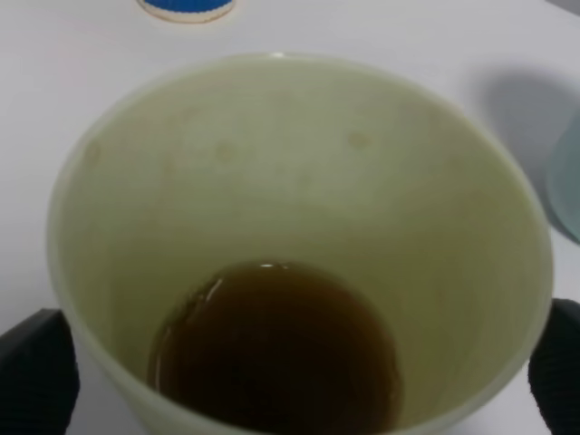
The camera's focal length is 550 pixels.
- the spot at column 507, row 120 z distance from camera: 285 millimeters
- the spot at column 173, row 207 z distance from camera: 151 millimeters
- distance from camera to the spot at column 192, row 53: 291 millimeters
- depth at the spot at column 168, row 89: 132 millimeters
